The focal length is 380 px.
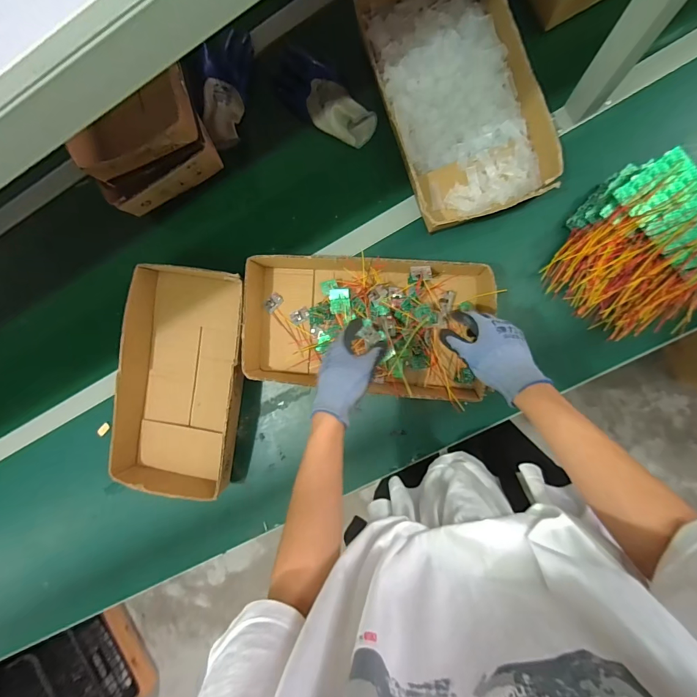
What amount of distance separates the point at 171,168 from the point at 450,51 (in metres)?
0.53

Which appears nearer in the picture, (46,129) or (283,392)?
(46,129)

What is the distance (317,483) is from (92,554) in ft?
2.41

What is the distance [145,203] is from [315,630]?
759 millimetres

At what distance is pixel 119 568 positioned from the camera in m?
0.83

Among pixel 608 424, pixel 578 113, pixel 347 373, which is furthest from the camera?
pixel 608 424

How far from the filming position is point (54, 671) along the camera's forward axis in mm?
1303

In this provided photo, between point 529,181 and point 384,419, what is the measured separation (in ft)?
1.59

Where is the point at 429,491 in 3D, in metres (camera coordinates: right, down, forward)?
(0.109, 0.192, 0.510)

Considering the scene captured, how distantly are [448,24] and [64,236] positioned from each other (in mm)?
1136

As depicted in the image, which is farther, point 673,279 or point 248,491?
point 248,491

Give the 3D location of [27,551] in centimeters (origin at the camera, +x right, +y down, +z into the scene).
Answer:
(-73.1, 46.1, 86.2)

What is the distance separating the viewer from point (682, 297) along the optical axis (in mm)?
550

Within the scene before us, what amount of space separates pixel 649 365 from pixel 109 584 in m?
1.68

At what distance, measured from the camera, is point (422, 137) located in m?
0.67

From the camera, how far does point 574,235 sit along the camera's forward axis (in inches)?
24.47

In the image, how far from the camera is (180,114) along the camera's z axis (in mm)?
621

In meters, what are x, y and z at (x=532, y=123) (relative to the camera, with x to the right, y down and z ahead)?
(0.300, -0.367, 0.618)

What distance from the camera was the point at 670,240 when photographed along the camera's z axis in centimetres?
54.5

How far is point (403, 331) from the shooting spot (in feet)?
2.19

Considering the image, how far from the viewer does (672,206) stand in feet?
1.78

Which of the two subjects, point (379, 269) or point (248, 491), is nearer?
point (379, 269)

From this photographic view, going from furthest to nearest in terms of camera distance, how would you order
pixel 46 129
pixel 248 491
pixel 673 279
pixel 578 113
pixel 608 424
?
pixel 608 424 > pixel 248 491 > pixel 578 113 > pixel 673 279 > pixel 46 129
